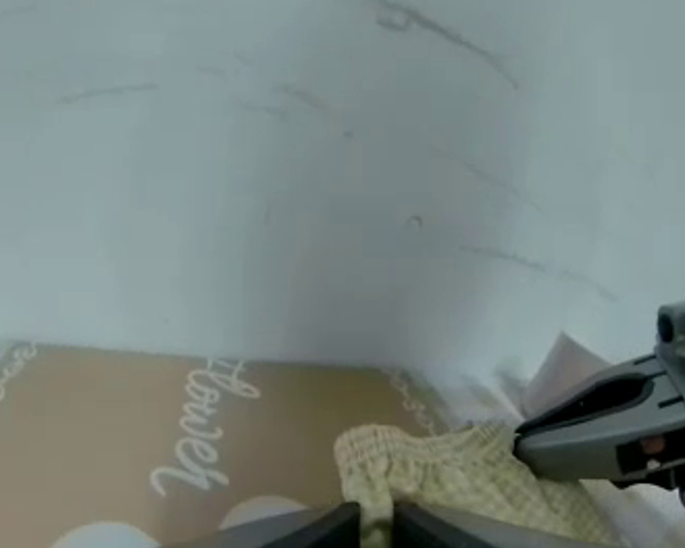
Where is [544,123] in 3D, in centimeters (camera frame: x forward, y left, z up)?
(25.7, -17.9, 14.8)

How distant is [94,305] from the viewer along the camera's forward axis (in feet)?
0.683

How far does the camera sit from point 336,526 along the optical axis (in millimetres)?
74

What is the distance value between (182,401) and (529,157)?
34.4 cm

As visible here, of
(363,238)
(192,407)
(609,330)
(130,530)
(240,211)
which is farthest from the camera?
(609,330)

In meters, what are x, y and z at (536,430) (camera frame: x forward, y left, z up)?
(0.153, -0.118, -0.090)

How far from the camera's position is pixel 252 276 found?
23.6cm

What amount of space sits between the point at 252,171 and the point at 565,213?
299 mm

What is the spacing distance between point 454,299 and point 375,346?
8.8cm

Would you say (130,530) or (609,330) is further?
(609,330)

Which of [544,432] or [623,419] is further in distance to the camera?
[544,432]

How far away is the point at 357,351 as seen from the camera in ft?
0.897

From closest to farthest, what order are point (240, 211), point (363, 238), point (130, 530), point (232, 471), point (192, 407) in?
1. point (130, 530)
2. point (232, 471)
3. point (192, 407)
4. point (240, 211)
5. point (363, 238)

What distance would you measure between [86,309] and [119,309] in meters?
0.028

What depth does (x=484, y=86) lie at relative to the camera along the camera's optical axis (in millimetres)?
237

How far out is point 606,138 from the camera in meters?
0.278

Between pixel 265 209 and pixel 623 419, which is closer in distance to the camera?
pixel 623 419

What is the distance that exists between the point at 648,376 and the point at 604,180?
260 mm

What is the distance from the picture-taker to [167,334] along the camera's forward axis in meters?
0.228

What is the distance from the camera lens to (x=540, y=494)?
0.124 meters

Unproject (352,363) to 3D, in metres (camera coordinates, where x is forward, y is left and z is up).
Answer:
(0.275, -0.009, -0.080)

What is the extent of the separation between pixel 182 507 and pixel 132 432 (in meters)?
0.060

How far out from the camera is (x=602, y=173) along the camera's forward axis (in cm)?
29.0
